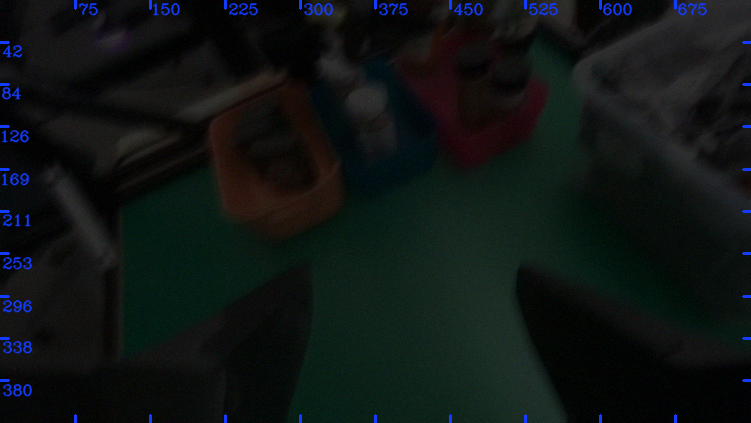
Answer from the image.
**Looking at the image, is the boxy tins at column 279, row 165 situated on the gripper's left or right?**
Left.

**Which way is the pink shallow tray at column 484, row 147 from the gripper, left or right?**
Right.

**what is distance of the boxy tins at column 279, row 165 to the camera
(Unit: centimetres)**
48.5 cm.

